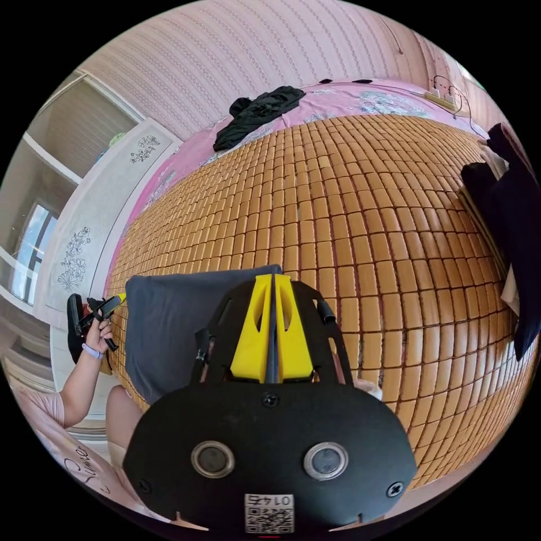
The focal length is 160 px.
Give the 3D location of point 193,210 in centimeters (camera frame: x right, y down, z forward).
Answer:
(-21.6, -18.2, 38.8)

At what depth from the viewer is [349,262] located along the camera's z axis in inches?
7.09

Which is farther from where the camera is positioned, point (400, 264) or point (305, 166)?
point (305, 166)

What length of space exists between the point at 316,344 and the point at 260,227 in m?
0.227

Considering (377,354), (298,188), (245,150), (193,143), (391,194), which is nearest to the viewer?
(377,354)

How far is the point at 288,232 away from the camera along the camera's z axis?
23.4 cm

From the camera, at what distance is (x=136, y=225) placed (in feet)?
2.240

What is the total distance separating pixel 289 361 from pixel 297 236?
19.1 centimetres

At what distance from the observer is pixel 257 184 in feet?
0.994

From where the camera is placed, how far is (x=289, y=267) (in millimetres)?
214

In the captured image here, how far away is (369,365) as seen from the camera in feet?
0.432

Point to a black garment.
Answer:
(259, 110)

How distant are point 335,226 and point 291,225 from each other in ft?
0.218

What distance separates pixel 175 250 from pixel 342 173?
1.316 feet

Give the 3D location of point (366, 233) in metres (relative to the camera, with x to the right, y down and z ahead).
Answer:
(0.122, -0.055, 0.180)

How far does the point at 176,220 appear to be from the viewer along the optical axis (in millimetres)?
411

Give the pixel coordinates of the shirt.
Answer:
(169, 327)

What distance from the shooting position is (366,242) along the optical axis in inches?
6.96

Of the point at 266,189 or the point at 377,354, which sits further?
the point at 266,189
